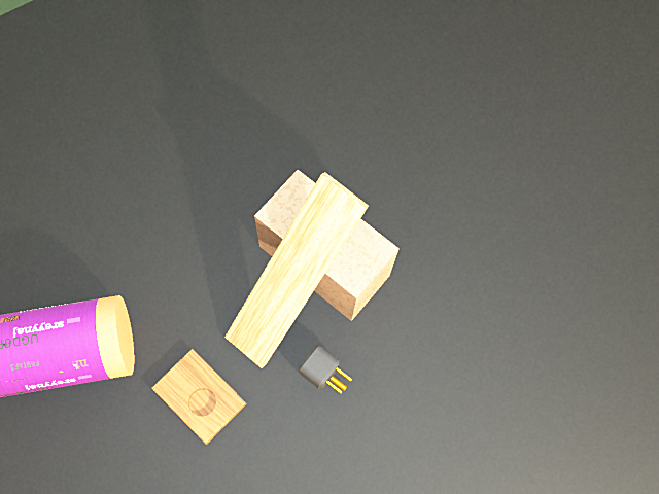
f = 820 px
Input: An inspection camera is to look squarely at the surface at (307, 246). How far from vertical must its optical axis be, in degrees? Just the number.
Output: 46
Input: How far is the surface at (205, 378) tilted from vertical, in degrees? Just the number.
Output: 90
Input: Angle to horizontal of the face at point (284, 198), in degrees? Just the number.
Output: 0
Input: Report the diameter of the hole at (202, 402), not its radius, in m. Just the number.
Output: 0.02
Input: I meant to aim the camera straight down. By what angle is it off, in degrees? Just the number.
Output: 18
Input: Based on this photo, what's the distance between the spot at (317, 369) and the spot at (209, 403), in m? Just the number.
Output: 0.09
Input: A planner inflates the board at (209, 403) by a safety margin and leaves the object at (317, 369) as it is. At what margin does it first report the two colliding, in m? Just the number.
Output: 0.05
